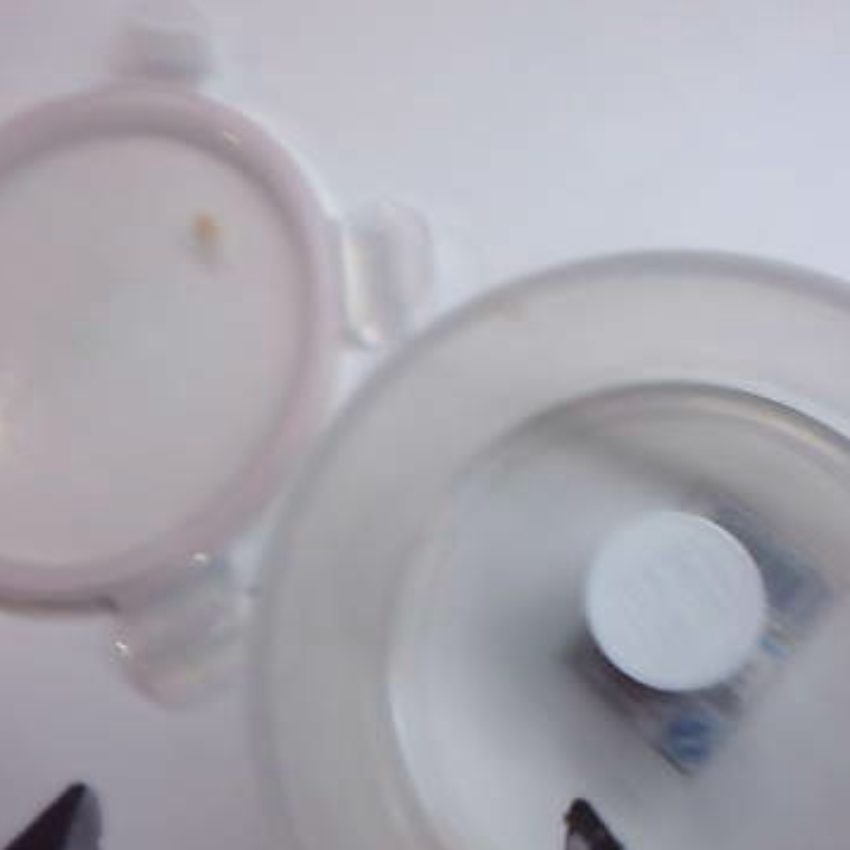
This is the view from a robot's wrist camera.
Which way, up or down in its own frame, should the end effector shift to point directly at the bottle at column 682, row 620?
down

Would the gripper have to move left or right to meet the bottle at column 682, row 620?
right

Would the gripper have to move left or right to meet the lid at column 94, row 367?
left

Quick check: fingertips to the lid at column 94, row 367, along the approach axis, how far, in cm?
21.2 cm

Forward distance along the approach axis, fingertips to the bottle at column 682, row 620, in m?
0.085 m

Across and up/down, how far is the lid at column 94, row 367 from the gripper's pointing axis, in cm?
left by 9.5 cm, then down by 8.5 cm

